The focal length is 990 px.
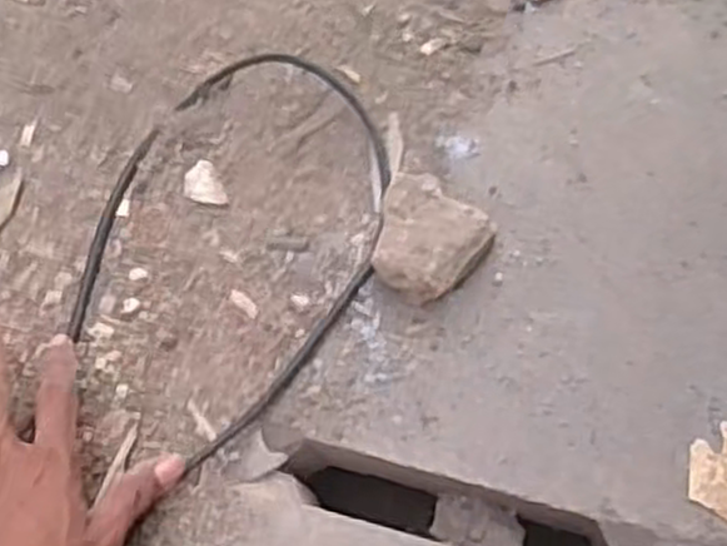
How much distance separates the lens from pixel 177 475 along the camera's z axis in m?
0.54

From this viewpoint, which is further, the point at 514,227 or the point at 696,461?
the point at 514,227

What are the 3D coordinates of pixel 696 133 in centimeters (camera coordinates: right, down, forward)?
(20.7, -8.6, 60.0)

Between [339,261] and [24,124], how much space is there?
0.727ft

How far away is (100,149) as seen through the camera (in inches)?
25.40

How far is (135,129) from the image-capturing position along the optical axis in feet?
2.13

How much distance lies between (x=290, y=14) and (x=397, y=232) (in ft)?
0.62

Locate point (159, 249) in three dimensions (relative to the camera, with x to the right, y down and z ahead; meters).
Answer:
(-0.122, -0.014, 0.619)

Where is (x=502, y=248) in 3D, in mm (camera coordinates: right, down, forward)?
(85, -15, 594)

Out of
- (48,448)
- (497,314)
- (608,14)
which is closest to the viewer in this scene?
(48,448)

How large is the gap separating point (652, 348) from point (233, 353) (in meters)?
0.24

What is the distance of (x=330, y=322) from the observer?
0.59m

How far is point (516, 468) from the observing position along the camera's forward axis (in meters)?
0.55

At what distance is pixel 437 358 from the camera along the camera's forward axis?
575 mm

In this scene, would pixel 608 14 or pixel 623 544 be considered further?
pixel 608 14

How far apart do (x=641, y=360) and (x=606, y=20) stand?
231 mm

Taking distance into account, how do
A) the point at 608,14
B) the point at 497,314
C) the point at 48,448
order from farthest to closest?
1. the point at 608,14
2. the point at 497,314
3. the point at 48,448

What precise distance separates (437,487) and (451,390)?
0.232ft

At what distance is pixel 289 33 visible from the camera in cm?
66.5

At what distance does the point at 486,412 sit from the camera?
560 millimetres

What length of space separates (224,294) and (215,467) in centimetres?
10.3

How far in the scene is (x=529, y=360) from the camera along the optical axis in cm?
56.6

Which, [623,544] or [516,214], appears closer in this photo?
[623,544]
